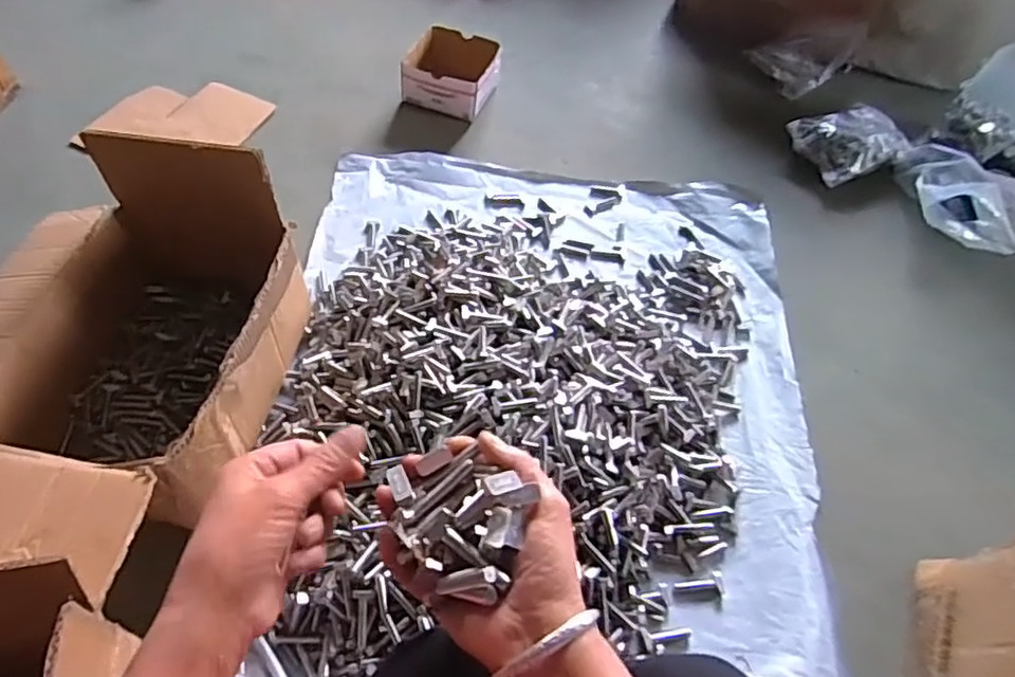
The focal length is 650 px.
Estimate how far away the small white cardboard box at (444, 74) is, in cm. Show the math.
Endpoints: (404, 57), (496, 86)
Actual span: about 17.9 cm
Span in pixels = sqrt((496 - 404)^2 + (86 - 57)^2) = 96 px
Depth = focal length * actual span / span in pixels = 650 * 17.9 / 96 = 121.2 cm
